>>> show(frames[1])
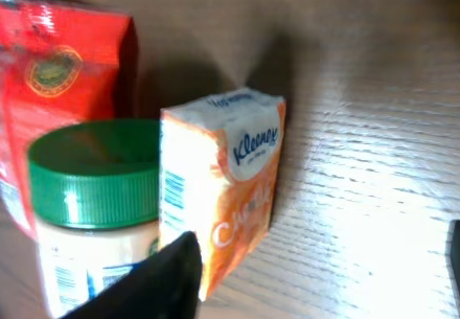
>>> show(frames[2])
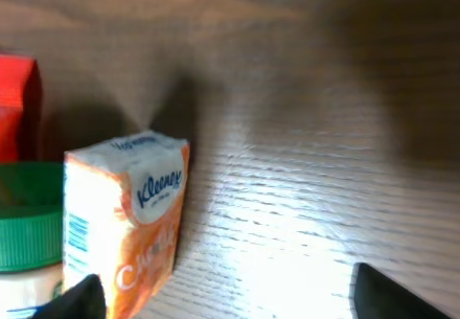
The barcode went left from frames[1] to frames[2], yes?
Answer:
yes
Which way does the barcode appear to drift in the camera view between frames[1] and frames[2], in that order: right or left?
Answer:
left
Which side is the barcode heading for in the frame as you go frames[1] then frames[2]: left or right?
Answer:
left
